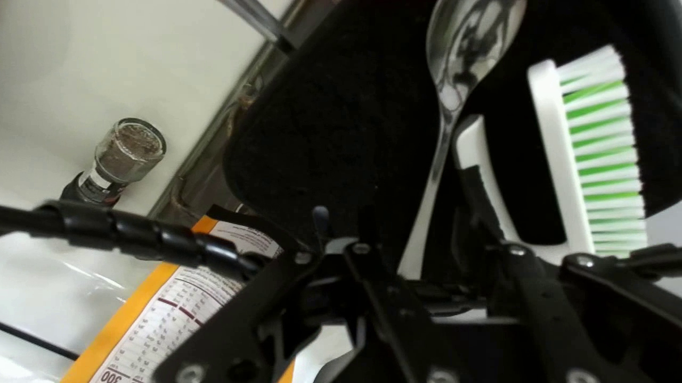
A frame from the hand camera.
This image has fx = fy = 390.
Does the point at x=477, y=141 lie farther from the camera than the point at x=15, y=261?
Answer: No.
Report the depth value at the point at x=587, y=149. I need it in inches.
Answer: It's about 6 inches away.
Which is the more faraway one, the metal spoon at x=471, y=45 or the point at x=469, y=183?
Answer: Farther: the point at x=469, y=183
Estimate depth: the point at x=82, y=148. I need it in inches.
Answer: Close to 14 inches.
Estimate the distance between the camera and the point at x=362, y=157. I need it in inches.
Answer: It's roughly 8 inches from the lens.
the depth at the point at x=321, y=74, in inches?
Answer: Maybe 6 inches.
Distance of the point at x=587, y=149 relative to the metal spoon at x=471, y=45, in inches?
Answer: Just about 2 inches.
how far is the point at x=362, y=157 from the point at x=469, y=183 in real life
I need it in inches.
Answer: They're about 2 inches apart.
